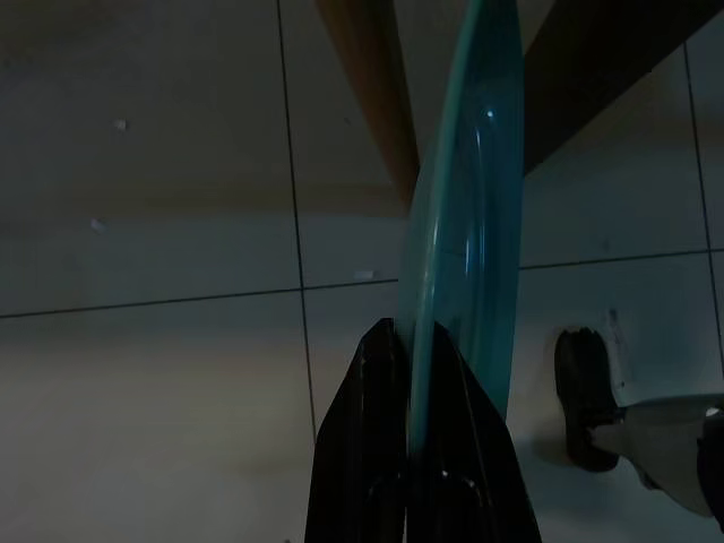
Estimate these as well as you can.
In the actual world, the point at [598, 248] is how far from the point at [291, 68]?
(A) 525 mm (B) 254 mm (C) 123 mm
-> A
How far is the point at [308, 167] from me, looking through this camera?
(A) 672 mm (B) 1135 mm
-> A
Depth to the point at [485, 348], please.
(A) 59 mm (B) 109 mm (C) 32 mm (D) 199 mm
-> D
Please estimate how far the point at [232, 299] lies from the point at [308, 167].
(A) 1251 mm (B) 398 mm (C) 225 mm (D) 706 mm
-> C
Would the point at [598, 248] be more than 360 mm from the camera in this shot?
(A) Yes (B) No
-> A
